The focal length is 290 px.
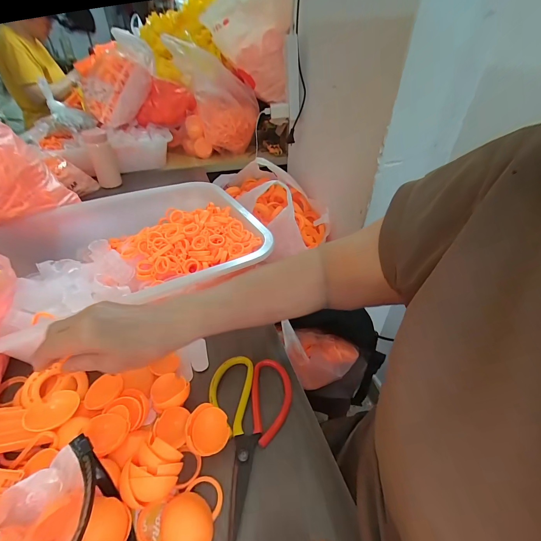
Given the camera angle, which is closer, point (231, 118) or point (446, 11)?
point (446, 11)

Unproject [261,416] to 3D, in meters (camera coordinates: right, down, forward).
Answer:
(-0.010, 0.157, 0.308)

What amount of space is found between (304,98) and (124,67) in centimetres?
50.9

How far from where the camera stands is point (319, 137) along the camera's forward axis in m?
0.830

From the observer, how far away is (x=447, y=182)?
207 mm

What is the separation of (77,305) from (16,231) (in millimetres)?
216

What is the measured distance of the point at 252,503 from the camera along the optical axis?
25.3 centimetres

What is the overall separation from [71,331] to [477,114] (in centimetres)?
70.0

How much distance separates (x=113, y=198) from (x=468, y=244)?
0.552m

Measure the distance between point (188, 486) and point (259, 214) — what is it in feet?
2.077

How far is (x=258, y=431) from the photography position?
0.295m

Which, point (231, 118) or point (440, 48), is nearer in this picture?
point (440, 48)

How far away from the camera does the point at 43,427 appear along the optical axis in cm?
27.0

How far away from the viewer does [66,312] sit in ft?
1.107

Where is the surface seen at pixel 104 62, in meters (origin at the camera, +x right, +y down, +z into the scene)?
(-0.442, -0.556, 0.764)

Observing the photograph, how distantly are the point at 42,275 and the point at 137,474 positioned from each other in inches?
12.94

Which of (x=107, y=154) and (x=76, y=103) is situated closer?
(x=107, y=154)

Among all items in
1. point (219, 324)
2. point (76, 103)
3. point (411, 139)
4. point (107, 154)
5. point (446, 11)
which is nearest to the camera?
point (219, 324)

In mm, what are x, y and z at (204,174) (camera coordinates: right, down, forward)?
(-206, -302, 896)

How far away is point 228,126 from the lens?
0.881 metres

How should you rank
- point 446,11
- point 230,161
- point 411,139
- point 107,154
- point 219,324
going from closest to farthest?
point 219,324 → point 446,11 → point 411,139 → point 107,154 → point 230,161

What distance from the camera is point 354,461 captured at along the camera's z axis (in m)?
0.294

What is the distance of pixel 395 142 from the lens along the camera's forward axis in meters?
0.512
